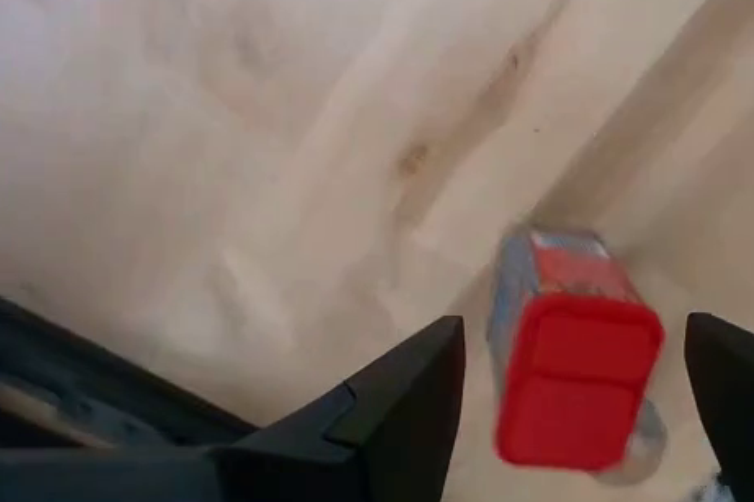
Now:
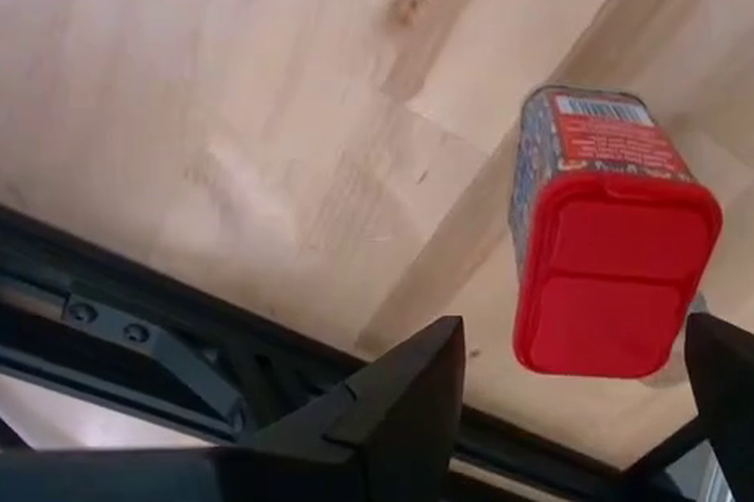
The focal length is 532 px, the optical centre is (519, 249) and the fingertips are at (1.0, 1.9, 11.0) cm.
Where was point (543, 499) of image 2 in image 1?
out of view
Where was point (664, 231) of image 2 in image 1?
[619, 341]
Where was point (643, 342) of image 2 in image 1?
[605, 436]
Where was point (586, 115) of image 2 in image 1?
[557, 248]
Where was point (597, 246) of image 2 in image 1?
[567, 352]
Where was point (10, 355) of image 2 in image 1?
out of view
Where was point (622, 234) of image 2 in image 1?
[586, 343]
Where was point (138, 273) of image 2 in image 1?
[136, 375]
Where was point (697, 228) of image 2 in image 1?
[644, 341]
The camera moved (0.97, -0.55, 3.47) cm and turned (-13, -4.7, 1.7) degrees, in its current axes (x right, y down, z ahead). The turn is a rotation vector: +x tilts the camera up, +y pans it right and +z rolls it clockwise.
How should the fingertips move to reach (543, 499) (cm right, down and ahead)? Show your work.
In image 1: out of view, so can't triangulate
Estimated depth ≈ 32.2 cm
Right of the camera ≈ 1.5 cm
Down from the camera ≈ 15.3 cm
Offset = (right, down, depth) - fingertips = (1.5, 15.3, 32.2) - (1.0, 1.9, 11.0) = (0.5, 13.4, 21.2) cm
Between the fingers? no
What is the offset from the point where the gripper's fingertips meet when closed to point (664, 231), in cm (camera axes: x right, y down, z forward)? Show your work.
In image 1: (619, 341)
Lens distortion: small, but the point shifts too little to triangulate reliably
Estimated depth ≈ 13.0 cm
Right of the camera = (x - centre x) · depth / focal length = (664 - 519) · 13.0 / 532 = 3.5 cm
Down from the camera = (y - centre y) · depth / focal length = (231 - 249) · 13.0 / 532 = -0.4 cm
Offset = (right, down, depth) - fingertips = (3.5, -0.4, 13.0) - (1.0, 1.9, 11.0) = (2.5, -2.3, 2.0) cm
Between the fingers? no
